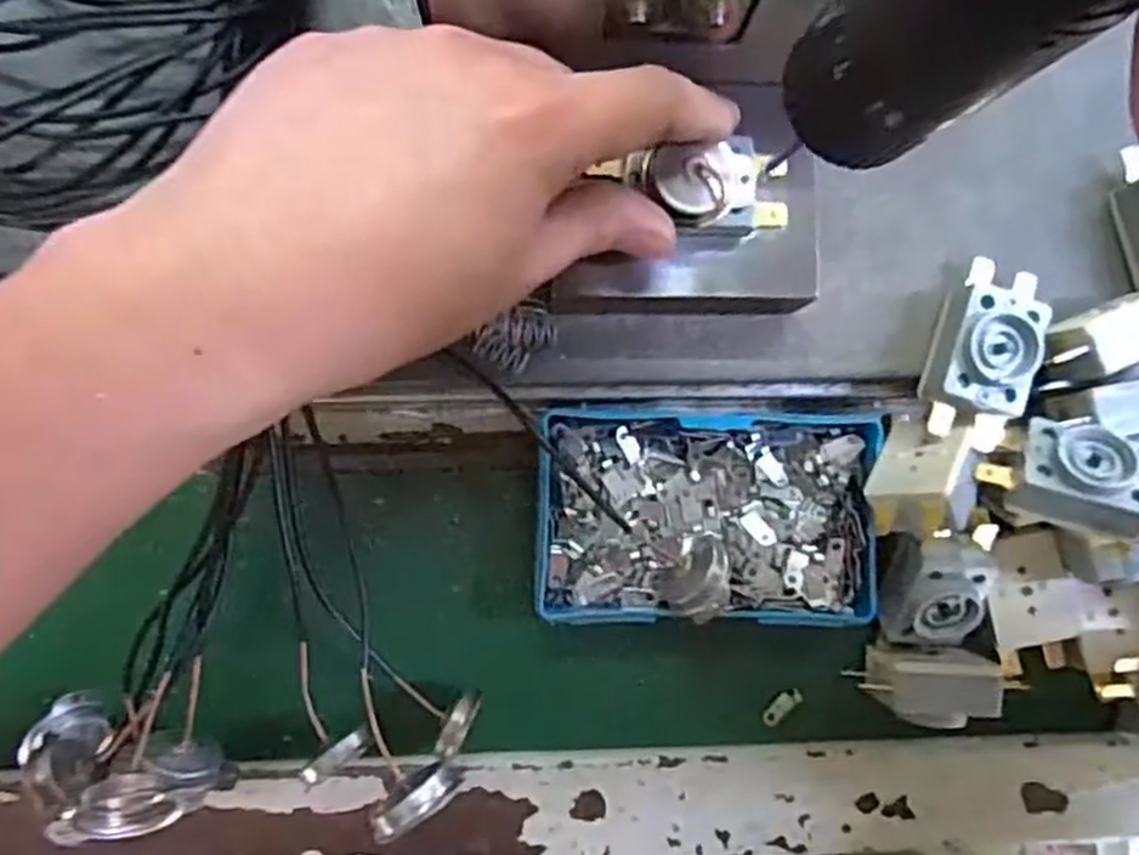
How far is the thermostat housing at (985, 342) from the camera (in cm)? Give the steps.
Endpoints: (1033, 274), (975, 449)
True size: about 5.9 cm
Size in the image = sqrt((1033 - 975)^2 + (449 - 274)^2) = 184 px
Focal length: about 830 px
Depth = focal length * true size / size in the image = 830 * 5.9 / 184 = 26.6 cm
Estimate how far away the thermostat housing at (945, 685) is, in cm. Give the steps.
Endpoints: (842, 670), (1026, 688)
True size: about 6.5 cm
Size in the image = sqrt((1026 - 842)^2 + (688 - 670)^2) = 185 px
Depth = focal length * true size / size in the image = 830 * 6.5 / 185 = 29.2 cm
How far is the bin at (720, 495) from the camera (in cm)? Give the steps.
Endpoints: (535, 523), (871, 525)
True size: about 11.4 cm
Size in the image = sqrt((871 - 535)^2 + (525 - 523)^2) = 336 px
Depth = focal length * true size / size in the image = 830 * 11.4 / 336 = 28.2 cm
